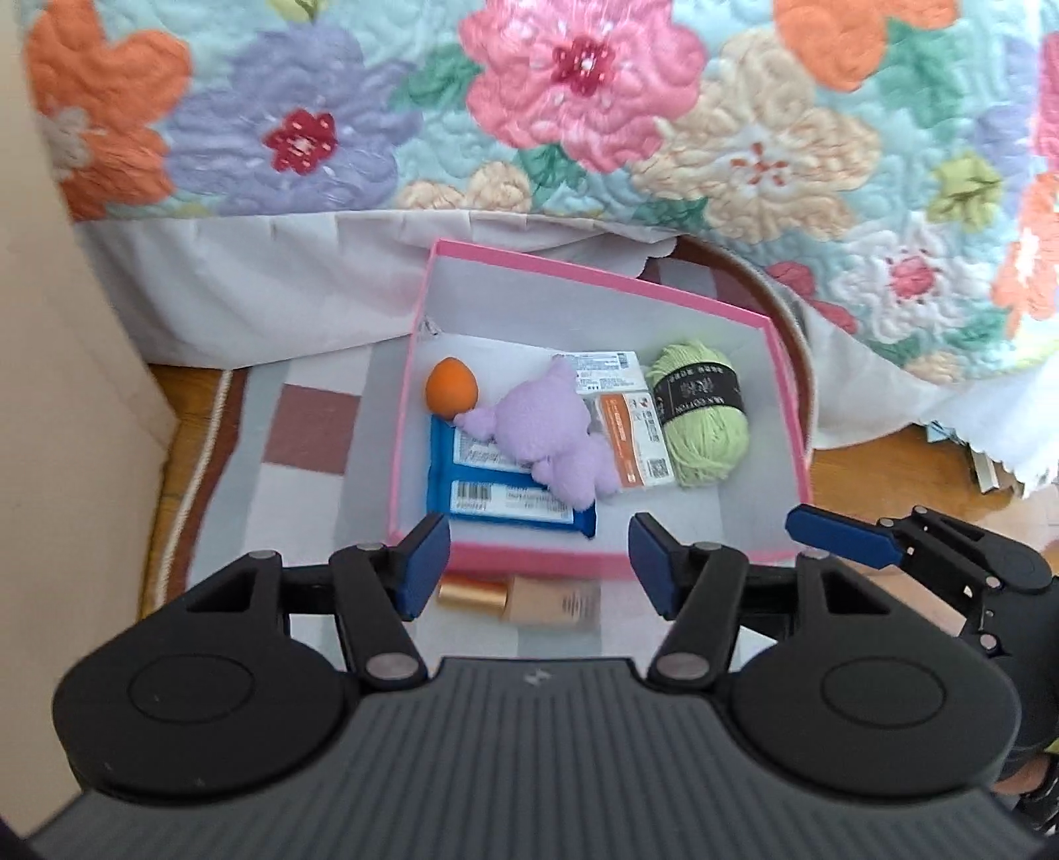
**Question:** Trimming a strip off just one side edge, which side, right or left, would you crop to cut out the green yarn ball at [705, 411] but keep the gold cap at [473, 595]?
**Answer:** right

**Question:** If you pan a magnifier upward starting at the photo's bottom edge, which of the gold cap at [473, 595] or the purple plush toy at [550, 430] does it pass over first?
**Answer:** the gold cap

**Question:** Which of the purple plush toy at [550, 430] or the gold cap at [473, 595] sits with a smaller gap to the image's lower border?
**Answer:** the gold cap

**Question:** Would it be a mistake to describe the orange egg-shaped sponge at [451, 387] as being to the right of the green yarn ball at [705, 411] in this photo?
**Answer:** yes

